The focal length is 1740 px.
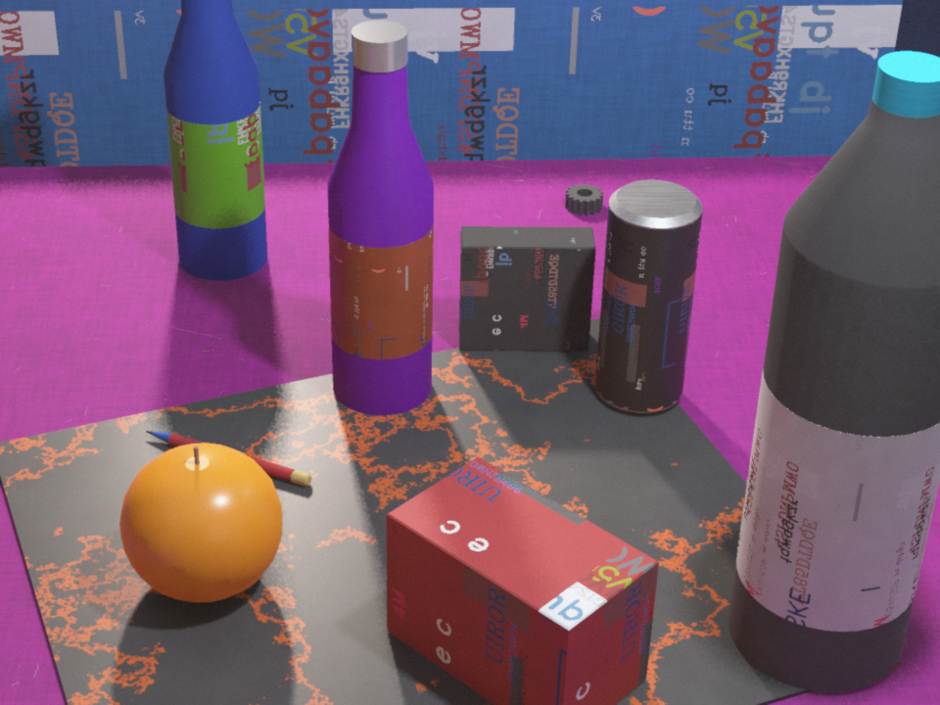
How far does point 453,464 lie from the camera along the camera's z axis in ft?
3.260

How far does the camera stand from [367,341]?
1.003 m

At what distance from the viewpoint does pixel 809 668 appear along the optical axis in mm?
842

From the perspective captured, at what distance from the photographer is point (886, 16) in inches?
54.87

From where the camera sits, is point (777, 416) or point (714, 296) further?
point (714, 296)

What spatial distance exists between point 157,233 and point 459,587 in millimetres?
486

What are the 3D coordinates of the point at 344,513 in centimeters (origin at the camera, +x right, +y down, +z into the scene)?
(-6.9, 8.8, 95.5)

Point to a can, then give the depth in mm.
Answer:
(647, 295), 987 mm

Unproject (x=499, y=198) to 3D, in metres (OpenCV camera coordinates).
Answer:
(0.022, -0.112, 1.262)

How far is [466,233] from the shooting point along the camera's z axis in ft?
3.485

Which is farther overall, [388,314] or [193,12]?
[193,12]

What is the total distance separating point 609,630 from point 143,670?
0.759 ft

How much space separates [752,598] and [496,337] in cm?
29.7

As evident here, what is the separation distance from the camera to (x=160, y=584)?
0.863m

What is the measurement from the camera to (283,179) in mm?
1279

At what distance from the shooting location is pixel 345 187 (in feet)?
3.146

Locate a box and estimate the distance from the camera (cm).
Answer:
[518, 592], 79.0 cm

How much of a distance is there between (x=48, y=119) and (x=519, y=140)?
38.0cm

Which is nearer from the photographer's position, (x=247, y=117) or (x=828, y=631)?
(x=828, y=631)
